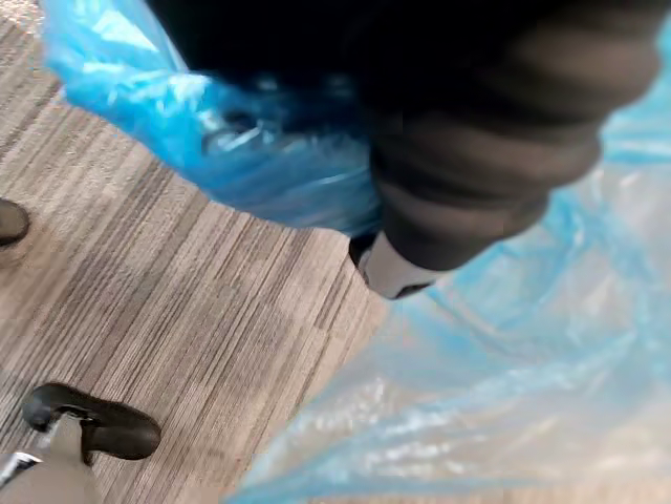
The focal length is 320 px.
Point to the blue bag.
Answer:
[502,357]

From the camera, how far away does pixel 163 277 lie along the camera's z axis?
0.52 m

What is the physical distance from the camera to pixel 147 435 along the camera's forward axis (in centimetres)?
49.5

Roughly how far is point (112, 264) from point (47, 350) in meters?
0.14

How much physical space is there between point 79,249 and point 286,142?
1.774 feet

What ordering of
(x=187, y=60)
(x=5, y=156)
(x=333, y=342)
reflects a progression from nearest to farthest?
(x=187, y=60)
(x=5, y=156)
(x=333, y=342)

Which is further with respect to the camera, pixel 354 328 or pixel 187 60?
pixel 354 328

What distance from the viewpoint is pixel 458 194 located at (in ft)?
0.18

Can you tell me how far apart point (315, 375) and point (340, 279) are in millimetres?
206

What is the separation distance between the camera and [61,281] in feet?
1.49

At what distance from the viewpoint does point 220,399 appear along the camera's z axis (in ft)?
1.85

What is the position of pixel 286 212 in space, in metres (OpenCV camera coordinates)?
(-0.016, -0.013, 0.089)

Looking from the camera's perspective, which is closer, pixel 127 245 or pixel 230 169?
pixel 230 169

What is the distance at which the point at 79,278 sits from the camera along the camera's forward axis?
46.3 cm

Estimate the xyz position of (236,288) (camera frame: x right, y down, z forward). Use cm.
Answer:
(-19.7, 5.1, 57.5)

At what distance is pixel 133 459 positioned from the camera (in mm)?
493

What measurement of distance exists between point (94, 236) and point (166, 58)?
511 millimetres

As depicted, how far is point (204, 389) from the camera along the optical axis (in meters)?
0.55
